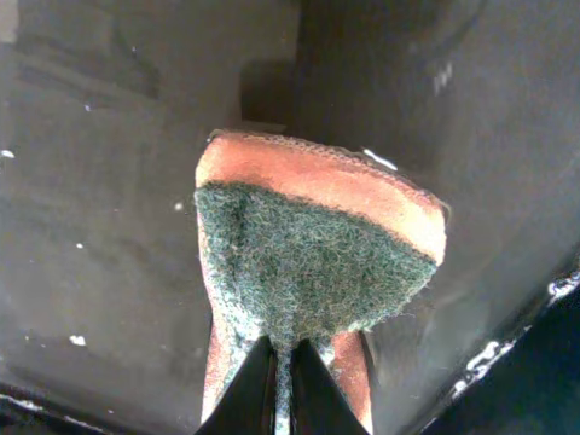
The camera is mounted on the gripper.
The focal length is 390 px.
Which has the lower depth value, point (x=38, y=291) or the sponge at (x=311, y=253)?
The sponge at (x=311, y=253).
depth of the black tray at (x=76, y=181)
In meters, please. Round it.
0.10 m.
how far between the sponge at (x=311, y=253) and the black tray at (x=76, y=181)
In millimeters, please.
67 mm.
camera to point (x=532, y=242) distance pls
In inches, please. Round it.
4 in.
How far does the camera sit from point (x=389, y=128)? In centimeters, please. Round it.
9 cm.
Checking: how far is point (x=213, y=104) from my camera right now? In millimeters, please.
88 mm.
